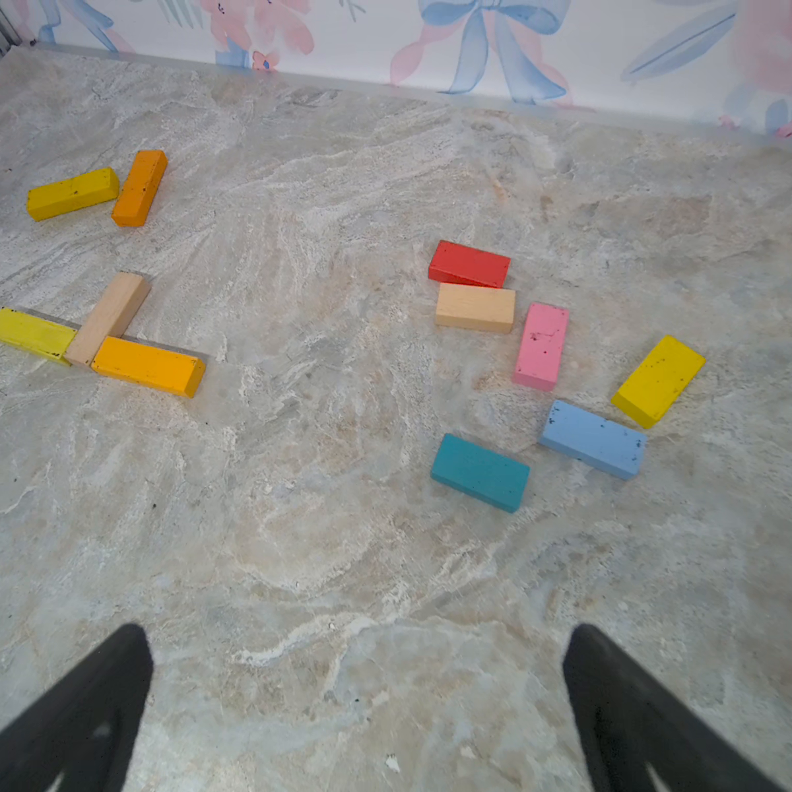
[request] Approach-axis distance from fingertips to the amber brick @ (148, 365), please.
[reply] 26.7 cm
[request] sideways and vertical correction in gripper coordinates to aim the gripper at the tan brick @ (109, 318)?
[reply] left by 22.0 cm and down by 2.7 cm
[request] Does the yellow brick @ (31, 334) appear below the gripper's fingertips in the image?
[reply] no
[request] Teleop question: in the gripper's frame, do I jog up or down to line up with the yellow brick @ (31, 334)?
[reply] down
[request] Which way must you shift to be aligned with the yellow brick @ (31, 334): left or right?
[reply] left
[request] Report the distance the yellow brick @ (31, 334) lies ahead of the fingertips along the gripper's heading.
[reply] 30.3 cm
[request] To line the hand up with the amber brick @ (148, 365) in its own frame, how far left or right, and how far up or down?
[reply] left by 17.5 cm and down by 5.2 cm
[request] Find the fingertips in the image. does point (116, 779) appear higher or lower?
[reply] lower
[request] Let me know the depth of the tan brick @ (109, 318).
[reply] 38.3 cm
